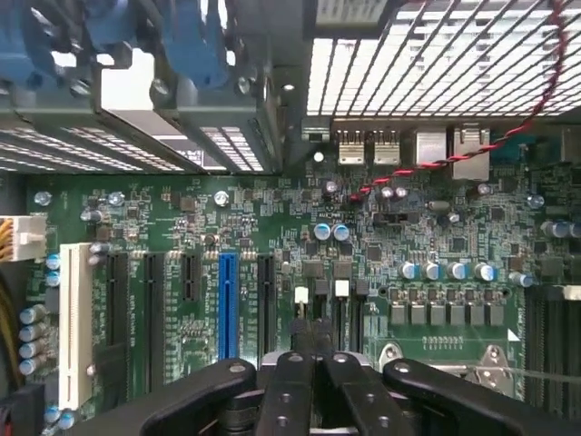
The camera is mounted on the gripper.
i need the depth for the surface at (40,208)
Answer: roughly 20.0 centimetres
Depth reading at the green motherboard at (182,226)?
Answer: roughly 19.9 centimetres
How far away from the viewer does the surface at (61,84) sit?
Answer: roughly 8.6 centimetres
